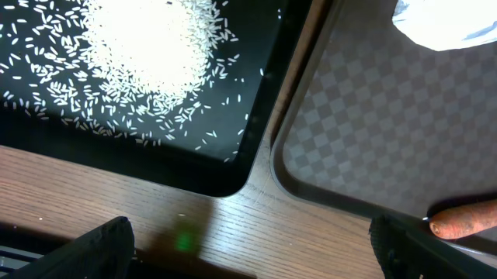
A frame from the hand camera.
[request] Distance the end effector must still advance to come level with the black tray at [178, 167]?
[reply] Around 0.128 m
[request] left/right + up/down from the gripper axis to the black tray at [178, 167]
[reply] 0.066 m to the left and 0.053 m down
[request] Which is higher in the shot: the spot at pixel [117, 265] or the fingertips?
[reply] The fingertips
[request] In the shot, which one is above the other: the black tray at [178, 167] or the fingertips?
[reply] The black tray at [178, 167]
